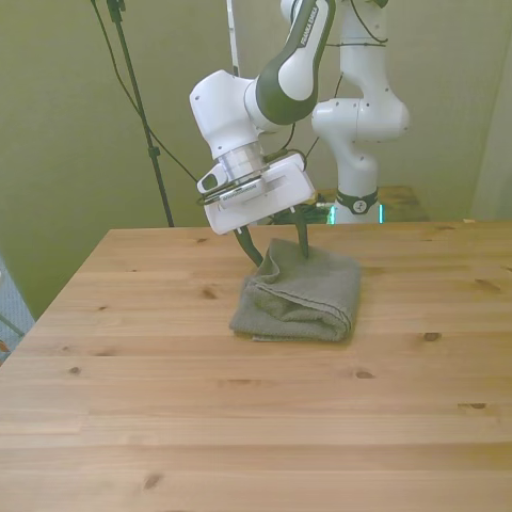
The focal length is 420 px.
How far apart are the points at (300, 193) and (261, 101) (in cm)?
16.0
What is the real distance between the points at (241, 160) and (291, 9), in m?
0.285
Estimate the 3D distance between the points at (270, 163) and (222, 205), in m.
0.115
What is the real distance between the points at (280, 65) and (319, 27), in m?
0.117
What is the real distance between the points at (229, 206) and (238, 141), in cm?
11.8
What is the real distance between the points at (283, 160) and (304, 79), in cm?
13.5
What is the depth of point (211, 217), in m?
0.764
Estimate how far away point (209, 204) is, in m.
0.755
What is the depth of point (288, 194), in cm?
72.5
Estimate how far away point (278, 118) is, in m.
0.666
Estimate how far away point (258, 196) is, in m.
0.737
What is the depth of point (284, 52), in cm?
65.4
